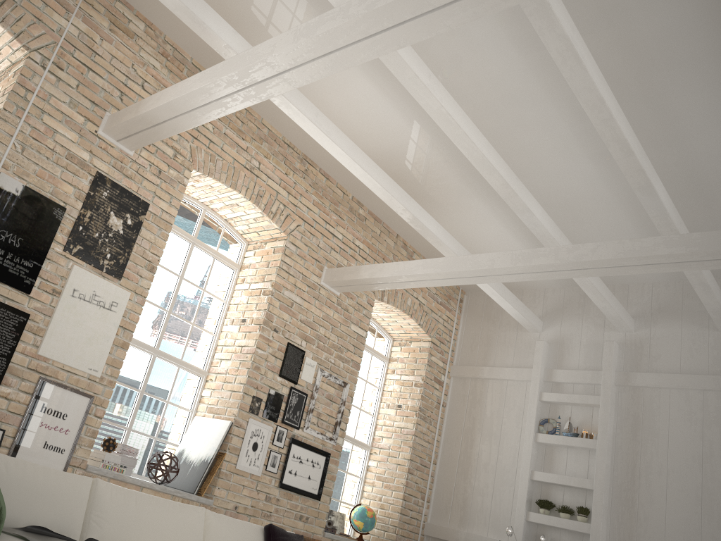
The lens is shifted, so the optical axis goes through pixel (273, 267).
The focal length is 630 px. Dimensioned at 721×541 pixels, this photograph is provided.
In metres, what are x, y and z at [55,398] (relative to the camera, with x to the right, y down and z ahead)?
(-1.75, 1.05, 5.02)

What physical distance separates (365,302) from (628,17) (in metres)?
4.35

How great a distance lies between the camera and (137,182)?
5.73m

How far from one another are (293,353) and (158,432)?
166cm

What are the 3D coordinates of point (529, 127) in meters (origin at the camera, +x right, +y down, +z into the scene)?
(2.42, -1.32, 5.93)

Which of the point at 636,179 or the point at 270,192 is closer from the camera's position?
the point at 636,179

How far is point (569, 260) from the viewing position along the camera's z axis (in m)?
5.43

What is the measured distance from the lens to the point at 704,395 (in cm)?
708

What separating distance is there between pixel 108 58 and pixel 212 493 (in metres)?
4.17

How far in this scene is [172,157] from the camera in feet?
19.8

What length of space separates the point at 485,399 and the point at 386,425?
1441 mm

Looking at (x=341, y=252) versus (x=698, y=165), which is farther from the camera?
(x=341, y=252)

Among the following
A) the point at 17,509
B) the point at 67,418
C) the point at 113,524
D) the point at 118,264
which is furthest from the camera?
the point at 118,264

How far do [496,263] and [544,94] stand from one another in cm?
156

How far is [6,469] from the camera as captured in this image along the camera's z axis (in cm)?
345

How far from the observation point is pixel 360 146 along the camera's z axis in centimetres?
693

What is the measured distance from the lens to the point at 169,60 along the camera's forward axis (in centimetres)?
609

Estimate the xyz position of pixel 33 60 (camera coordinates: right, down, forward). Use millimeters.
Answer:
(-1961, -1682, 5119)

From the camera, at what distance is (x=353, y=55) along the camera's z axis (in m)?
3.80

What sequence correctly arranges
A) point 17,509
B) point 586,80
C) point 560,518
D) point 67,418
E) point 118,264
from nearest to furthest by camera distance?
point 17,509 < point 586,80 < point 67,418 < point 118,264 < point 560,518

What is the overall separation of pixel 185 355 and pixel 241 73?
11.5ft

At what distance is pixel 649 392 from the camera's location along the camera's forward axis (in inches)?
294
